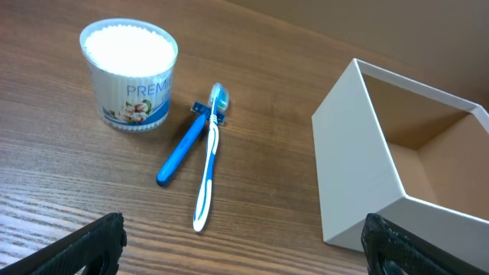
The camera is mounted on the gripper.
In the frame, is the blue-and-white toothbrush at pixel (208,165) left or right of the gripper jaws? Left
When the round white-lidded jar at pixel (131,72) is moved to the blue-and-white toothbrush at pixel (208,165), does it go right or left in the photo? Right
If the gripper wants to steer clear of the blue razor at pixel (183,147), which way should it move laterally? Right
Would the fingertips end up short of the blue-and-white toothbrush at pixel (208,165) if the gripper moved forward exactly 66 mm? Yes
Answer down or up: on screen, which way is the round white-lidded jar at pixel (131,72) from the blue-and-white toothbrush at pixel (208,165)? Up
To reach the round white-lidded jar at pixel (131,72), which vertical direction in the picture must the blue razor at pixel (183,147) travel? Up
